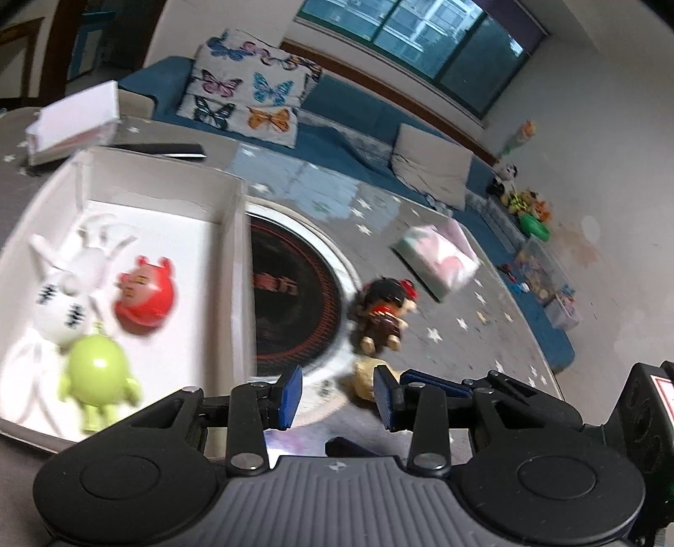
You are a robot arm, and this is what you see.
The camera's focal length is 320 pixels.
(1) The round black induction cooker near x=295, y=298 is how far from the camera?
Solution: about 34.9 centimetres
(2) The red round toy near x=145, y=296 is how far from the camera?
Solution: about 19.9 centimetres
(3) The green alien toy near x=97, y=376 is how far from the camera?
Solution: about 15.0 centimetres
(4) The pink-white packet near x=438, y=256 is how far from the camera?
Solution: about 47.2 centimetres
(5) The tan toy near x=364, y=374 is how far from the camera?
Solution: about 28.3 centimetres
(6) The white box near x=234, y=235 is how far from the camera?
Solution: about 26.1 centimetres
